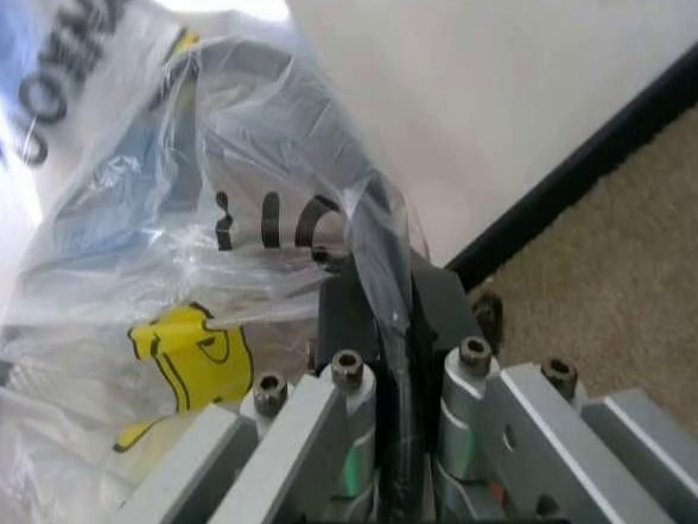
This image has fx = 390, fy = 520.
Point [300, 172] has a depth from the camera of 12.4 cm.
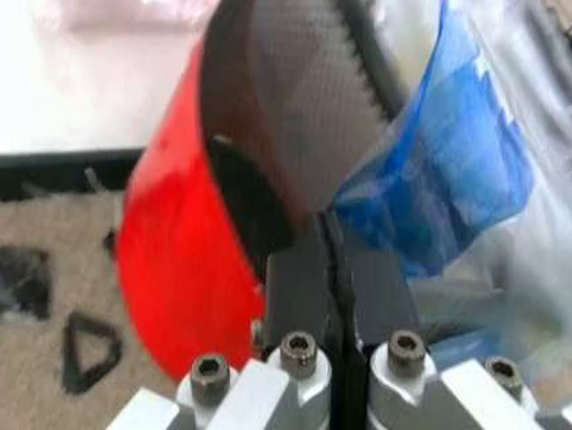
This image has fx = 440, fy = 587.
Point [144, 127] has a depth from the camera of 51.9 cm.
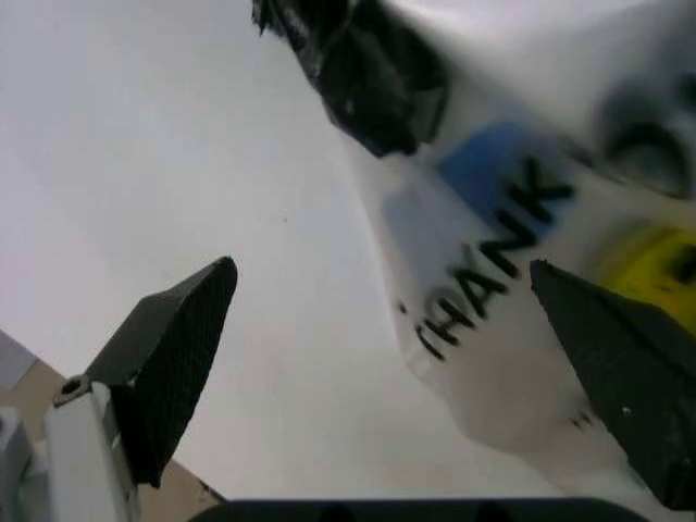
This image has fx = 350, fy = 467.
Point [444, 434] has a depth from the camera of 35.5 cm.
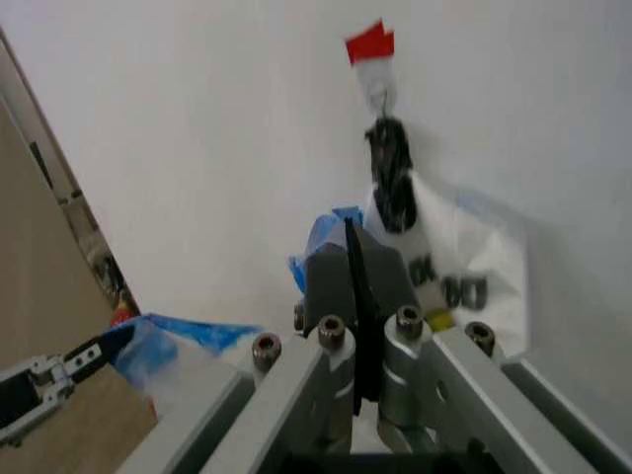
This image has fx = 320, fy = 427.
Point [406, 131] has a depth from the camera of 41.3 cm.
